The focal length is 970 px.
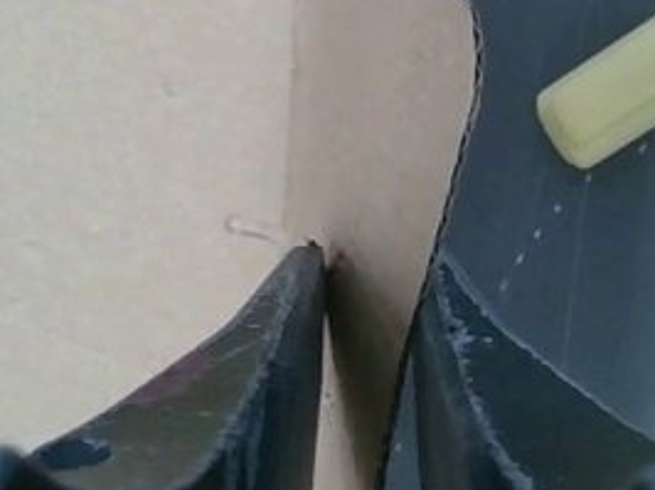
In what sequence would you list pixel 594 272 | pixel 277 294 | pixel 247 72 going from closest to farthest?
1. pixel 277 294
2. pixel 247 72
3. pixel 594 272

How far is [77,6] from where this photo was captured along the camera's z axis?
17.3 centimetres

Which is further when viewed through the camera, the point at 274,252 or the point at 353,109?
the point at 274,252

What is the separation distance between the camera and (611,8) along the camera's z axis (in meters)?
0.251

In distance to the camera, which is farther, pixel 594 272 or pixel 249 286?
pixel 594 272

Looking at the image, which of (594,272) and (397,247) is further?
(594,272)

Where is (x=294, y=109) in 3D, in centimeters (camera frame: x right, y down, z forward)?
(-0.5, -2.2, 15.6)

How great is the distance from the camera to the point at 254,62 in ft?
0.516

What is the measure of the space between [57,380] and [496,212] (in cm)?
12.2

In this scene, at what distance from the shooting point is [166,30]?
16.4 centimetres

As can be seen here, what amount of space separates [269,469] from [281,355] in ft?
0.103

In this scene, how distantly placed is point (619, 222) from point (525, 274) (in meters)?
0.029

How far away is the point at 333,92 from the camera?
0.479 ft

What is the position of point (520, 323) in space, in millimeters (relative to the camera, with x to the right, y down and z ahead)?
(53, 21, 262)

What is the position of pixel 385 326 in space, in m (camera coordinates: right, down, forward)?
(0.008, 0.011, 0.137)

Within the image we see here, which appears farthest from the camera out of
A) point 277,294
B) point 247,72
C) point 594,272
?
point 594,272

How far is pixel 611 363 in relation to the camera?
0.826 ft

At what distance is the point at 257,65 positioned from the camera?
15.7 centimetres

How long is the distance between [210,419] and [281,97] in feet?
0.266

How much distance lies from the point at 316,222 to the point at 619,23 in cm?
13.6

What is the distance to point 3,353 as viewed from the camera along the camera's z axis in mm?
217

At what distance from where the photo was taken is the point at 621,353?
0.251 m
